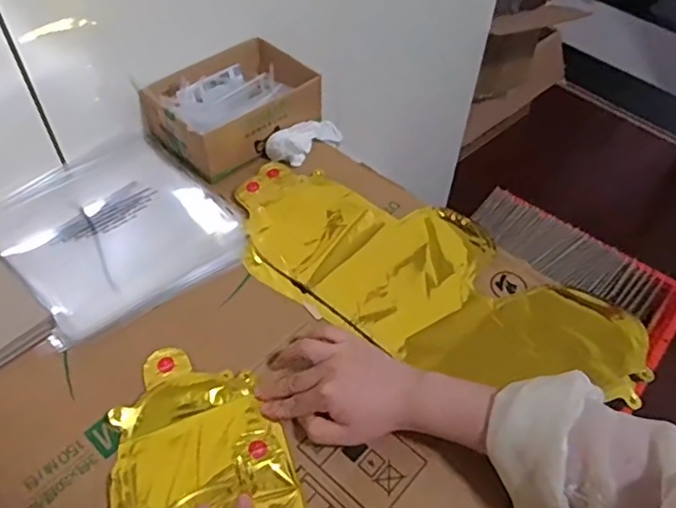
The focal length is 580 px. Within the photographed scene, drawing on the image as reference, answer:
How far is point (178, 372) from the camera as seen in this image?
525 mm

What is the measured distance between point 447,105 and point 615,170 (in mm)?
867

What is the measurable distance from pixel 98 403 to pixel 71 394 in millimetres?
27

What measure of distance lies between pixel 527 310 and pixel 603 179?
5.391 feet

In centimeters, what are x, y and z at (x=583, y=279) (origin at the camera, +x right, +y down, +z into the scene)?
(41.6, 4.4, 98.6)

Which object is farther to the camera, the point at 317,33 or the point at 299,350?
the point at 317,33

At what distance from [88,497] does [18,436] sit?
0.284 ft

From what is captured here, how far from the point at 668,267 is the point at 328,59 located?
1.415 m

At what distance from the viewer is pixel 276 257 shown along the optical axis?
620 millimetres

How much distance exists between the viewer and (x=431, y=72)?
1428mm

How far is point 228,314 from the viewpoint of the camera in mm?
581

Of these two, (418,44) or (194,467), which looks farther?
(418,44)

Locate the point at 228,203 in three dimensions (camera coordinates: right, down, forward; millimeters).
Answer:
(-124, -57, 660)

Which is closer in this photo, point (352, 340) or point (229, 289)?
point (352, 340)

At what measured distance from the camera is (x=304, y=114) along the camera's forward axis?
0.741 meters

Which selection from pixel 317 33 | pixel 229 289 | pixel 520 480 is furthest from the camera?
pixel 317 33

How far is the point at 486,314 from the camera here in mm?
584

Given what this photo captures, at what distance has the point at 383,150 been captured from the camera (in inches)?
62.37

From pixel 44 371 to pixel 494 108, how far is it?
192.9cm

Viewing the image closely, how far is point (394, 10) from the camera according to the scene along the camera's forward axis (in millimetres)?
1353

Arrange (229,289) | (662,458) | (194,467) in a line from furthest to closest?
(229,289), (194,467), (662,458)

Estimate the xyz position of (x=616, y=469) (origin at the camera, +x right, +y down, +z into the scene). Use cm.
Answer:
(19.0, 14.7, 39.8)

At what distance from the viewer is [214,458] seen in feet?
1.591
